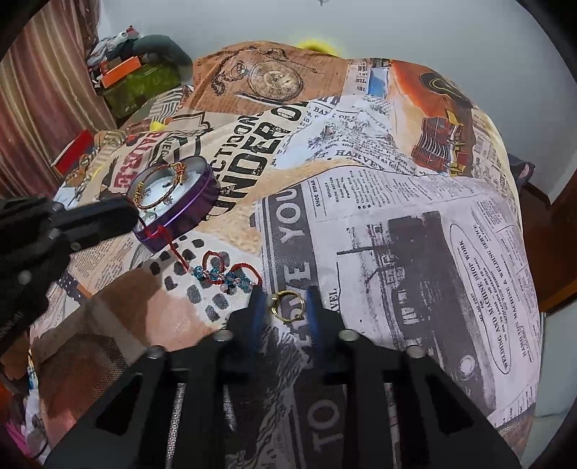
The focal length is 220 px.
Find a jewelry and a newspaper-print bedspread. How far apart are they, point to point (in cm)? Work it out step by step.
Jewelry: pixel (277, 297), depth ≈ 12.2 cm
Newspaper-print bedspread: pixel (367, 183), depth ≈ 16.3 cm
Offset in the image plane ≈ 10.4 cm
Depth offset = 16.3 − 12.2 = 4.1 cm
Distance = √(offset in the image plane² + depth offset²) = √(10.4² + 4.1²) = 11.2 cm
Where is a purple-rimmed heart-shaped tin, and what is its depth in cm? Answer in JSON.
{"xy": [193, 206], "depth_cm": 18.8}
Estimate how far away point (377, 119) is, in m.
0.268
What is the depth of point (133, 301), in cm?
12.2
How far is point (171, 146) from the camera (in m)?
0.270
